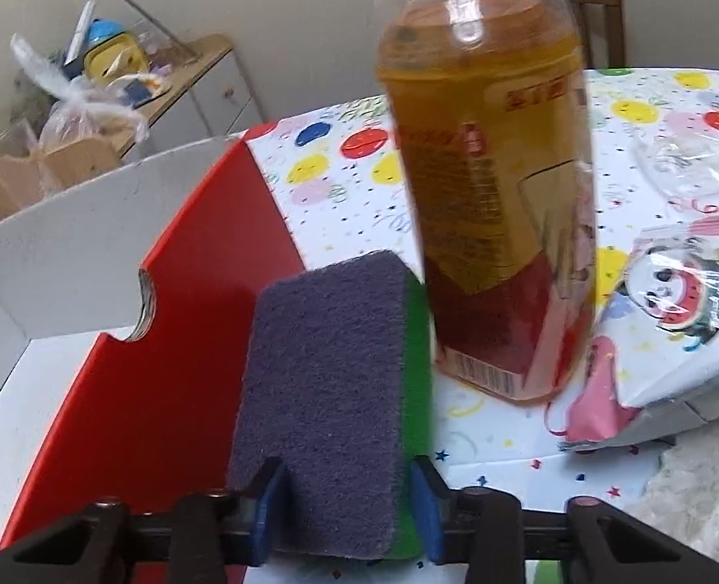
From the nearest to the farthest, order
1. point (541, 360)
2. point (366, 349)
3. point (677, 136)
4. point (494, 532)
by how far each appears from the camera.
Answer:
point (494, 532) < point (366, 349) < point (541, 360) < point (677, 136)

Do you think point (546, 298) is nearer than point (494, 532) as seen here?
No

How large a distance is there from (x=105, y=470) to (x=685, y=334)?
193 mm

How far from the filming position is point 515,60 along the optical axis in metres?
0.11

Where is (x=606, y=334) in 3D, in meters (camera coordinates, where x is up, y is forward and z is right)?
(-0.013, 0.167, 0.090)

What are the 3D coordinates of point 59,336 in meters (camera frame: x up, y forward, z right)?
(-0.029, 0.340, -0.234)

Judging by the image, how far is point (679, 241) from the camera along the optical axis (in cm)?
18.5

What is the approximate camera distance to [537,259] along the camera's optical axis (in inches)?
5.77

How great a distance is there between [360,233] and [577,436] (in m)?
0.20

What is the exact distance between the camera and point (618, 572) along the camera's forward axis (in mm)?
59

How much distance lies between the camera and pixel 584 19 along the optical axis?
2.909 ft

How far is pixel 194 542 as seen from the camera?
7.4cm

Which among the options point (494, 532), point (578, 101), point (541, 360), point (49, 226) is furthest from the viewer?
point (49, 226)

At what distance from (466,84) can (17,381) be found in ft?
1.22

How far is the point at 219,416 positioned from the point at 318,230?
0.619 feet

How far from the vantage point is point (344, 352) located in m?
0.15

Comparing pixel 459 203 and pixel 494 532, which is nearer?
pixel 494 532

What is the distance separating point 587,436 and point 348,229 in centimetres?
21.2

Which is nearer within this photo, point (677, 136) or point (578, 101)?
point (578, 101)

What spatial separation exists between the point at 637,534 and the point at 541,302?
0.310ft

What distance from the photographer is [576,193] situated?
13.9cm

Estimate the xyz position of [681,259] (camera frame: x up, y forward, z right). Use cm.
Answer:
(1.7, 17.7, 13.3)

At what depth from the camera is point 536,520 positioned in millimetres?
87
